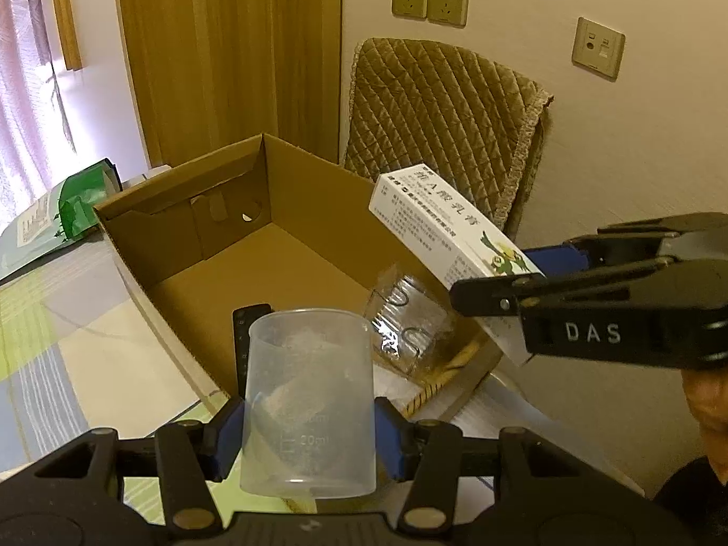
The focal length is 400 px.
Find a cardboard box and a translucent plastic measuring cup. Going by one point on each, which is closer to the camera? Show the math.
Cardboard box: pixel (255, 221), depth ≈ 48.4 cm
Translucent plastic measuring cup: pixel (308, 426), depth ≈ 13.1 cm
Compare the depths: 13.1 < 48.4
Answer: translucent plastic measuring cup
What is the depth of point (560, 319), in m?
0.111
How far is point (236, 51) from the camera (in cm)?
61.3
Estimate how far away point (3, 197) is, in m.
1.043
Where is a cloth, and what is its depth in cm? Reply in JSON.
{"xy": [447, 108], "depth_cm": 62.6}
